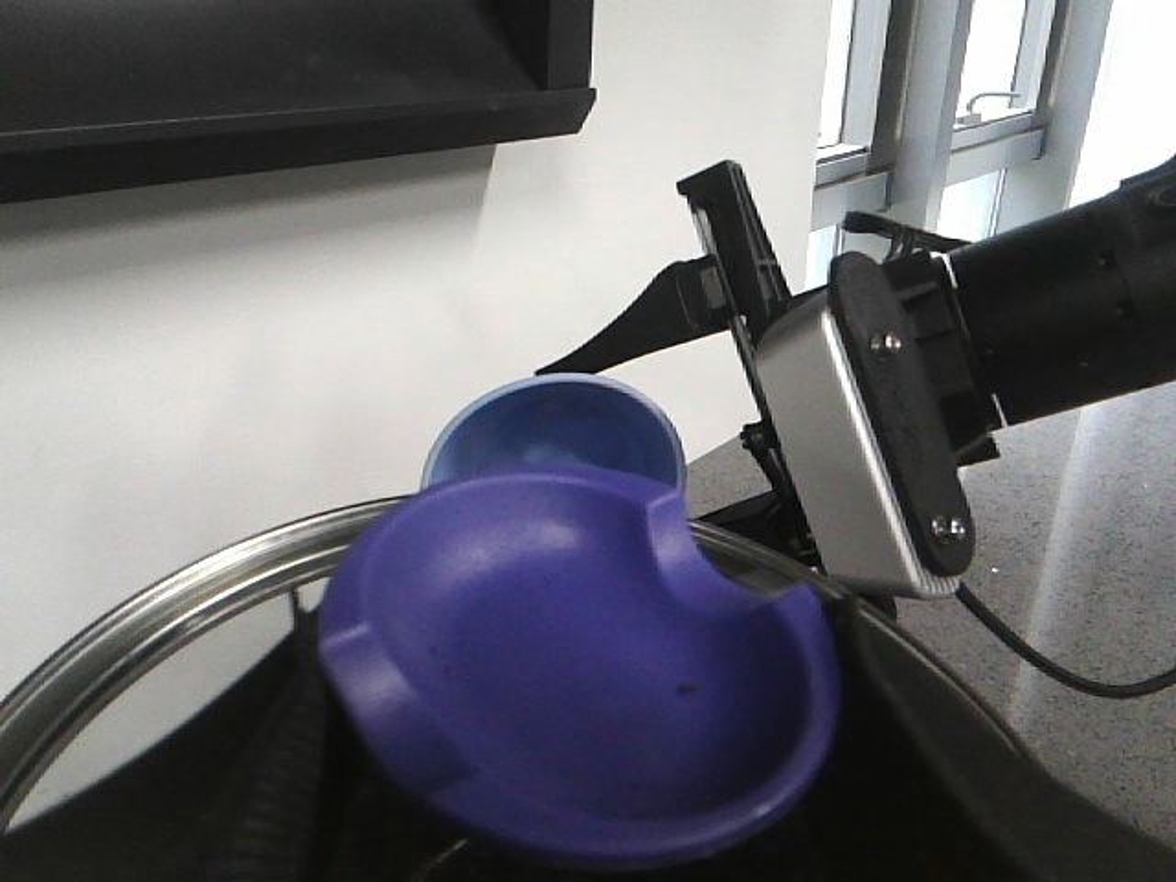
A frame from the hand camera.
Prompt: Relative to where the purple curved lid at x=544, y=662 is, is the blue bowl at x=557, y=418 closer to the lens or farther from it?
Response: Farther

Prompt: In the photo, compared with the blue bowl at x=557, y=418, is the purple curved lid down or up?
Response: Down

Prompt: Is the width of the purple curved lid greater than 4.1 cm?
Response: Yes

